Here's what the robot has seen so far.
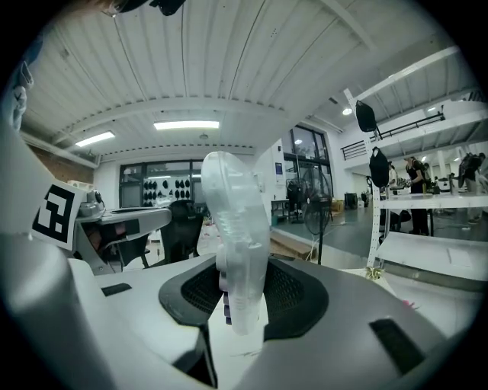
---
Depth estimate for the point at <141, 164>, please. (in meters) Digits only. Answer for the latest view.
3.03
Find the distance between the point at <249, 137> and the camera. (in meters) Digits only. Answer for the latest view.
3.06
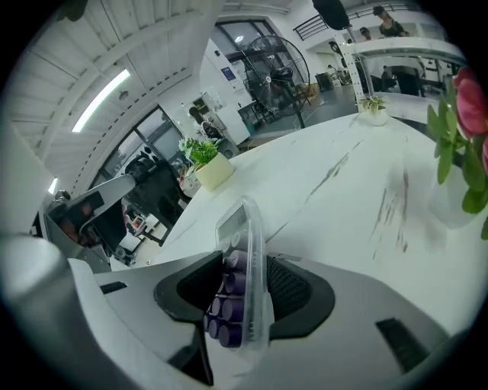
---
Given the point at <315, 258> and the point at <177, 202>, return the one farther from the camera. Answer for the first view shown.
point at <315, 258>
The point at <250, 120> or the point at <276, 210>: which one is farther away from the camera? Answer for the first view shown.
point at <276, 210>
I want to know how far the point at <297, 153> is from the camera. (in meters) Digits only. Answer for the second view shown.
0.25
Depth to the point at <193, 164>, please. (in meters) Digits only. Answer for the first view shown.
3.54
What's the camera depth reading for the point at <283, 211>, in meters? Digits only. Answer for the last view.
0.17
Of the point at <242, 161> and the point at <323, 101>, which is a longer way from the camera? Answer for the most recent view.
point at <323, 101>
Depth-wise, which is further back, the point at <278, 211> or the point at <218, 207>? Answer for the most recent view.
point at <218, 207>
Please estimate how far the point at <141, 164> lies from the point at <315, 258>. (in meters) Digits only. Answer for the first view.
5.27
